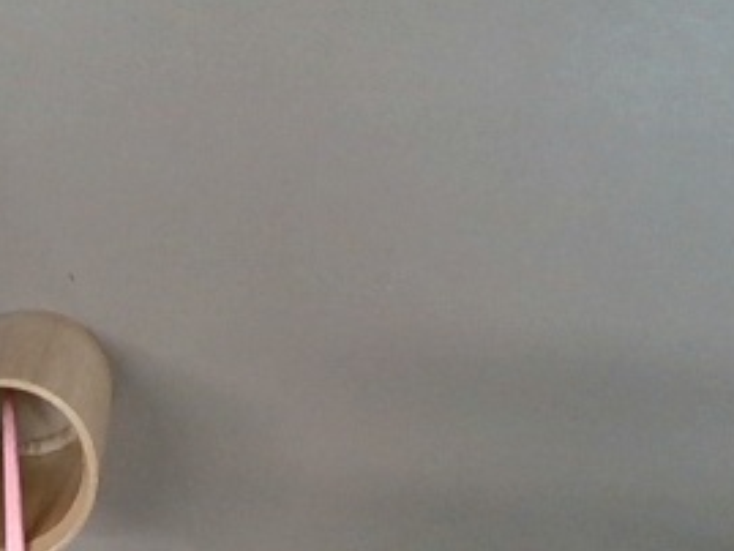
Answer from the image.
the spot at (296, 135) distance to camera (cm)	51.8
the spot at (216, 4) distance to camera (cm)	49.9
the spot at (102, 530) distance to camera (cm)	53.7
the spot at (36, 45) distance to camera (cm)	48.7
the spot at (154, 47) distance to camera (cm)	49.7
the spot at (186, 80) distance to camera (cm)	50.3
